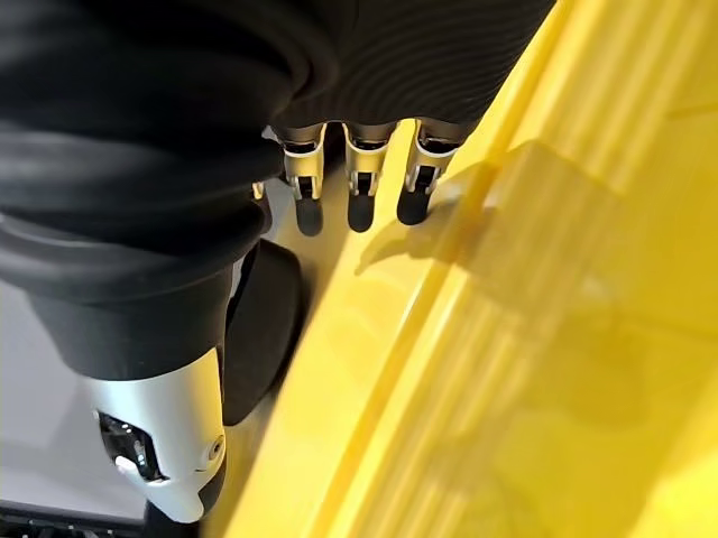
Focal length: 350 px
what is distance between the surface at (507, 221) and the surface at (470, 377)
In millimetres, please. 60
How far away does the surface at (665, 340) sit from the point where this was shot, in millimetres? 103
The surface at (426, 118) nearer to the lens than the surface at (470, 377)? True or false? True
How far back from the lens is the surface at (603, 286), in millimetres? 121
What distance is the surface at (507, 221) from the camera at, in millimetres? 130
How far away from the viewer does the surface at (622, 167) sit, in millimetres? 122
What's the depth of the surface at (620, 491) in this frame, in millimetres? 102
